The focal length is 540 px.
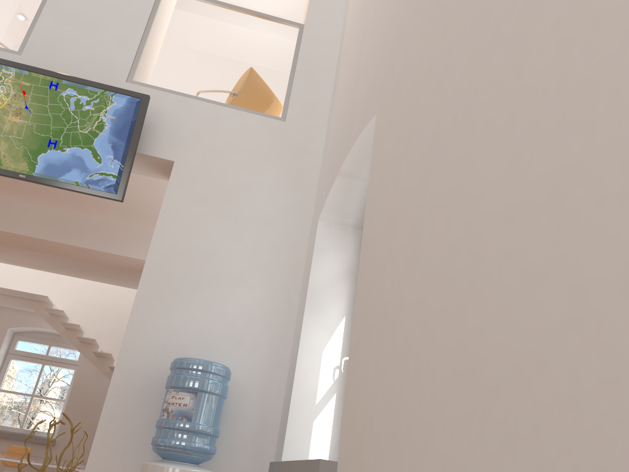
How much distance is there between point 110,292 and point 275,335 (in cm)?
706

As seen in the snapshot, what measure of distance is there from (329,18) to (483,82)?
3.97 meters

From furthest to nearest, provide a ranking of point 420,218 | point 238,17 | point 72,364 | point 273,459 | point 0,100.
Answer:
point 72,364
point 238,17
point 0,100
point 273,459
point 420,218

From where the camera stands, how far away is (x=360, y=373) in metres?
1.99

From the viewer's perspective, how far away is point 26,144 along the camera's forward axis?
151 inches

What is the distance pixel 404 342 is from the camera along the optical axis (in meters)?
1.61

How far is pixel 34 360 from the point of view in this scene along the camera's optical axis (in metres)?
9.56

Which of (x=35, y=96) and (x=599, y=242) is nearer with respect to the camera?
(x=599, y=242)

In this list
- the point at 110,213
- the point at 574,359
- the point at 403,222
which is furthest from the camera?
the point at 110,213

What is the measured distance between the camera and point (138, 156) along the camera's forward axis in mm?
4175

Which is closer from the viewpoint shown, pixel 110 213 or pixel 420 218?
pixel 420 218

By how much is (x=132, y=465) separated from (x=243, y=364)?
90 cm

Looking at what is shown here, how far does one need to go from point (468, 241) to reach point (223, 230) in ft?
9.54

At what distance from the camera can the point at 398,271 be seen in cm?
182

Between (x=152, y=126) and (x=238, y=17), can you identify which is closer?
(x=152, y=126)

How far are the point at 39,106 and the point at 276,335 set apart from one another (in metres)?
2.35

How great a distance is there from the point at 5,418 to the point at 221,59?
9.47m

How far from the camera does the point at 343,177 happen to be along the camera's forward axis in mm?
3506

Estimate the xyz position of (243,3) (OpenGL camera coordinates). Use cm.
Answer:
(-102, 333, -782)

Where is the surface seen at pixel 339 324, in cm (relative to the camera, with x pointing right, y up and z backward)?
(17, -59, -363)

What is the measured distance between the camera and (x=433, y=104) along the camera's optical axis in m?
1.83

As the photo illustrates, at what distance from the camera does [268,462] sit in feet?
11.5

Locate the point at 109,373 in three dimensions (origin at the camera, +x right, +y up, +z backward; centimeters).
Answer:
(-333, -222, -882)
